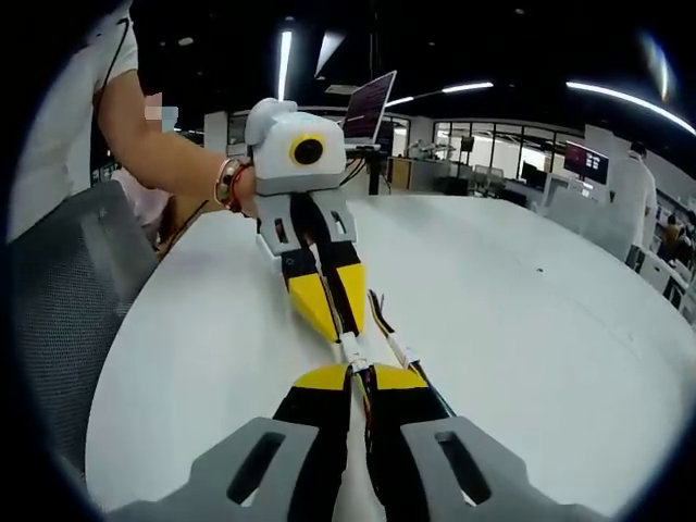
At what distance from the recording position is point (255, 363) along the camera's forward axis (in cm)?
15.0

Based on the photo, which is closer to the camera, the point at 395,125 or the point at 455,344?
the point at 455,344

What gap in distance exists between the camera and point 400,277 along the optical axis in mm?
268

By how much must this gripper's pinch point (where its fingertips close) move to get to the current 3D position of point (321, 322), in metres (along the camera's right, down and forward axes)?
(-0.034, -0.019, 0.014)

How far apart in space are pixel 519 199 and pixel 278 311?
4573mm

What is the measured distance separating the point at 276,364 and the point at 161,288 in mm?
209

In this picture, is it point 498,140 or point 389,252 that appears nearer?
point 389,252

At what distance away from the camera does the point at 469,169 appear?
14.535ft

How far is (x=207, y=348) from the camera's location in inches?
6.09

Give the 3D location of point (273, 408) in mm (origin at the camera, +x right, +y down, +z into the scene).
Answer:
(-53, 93, 120)

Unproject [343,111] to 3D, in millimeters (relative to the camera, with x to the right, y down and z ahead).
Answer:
(-352, -4029, 5084)

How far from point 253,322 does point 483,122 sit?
657.5 cm

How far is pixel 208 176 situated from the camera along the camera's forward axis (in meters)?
0.21

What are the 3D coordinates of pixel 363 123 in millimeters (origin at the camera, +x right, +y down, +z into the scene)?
(23, -442, 623)

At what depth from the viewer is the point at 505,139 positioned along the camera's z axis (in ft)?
13.95

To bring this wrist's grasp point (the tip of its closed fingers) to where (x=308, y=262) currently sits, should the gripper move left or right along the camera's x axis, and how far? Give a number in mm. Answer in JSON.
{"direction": "left", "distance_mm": 45}

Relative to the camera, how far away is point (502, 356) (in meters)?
0.16

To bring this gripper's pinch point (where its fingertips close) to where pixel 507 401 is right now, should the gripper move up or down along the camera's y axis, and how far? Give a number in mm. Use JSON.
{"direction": "down", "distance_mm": 45}

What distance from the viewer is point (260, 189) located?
0.565 feet

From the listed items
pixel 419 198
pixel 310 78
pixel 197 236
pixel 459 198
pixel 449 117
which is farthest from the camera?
pixel 449 117

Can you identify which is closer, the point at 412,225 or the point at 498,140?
the point at 412,225

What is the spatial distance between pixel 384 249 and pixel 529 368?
0.815 ft

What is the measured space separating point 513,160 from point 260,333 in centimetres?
621.4

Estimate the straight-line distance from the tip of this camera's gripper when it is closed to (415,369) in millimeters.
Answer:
40

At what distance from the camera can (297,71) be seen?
3.40m

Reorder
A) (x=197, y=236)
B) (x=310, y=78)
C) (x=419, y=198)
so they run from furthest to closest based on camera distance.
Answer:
1. (x=310, y=78)
2. (x=419, y=198)
3. (x=197, y=236)

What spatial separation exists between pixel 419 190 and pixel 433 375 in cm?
499.4
